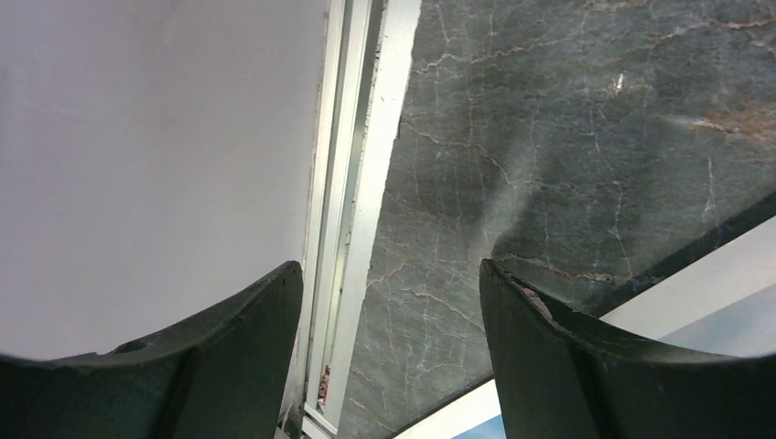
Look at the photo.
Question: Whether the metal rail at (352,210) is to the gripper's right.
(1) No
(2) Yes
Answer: 1

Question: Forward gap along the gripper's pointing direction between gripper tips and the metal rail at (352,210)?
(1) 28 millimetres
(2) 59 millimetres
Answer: 2

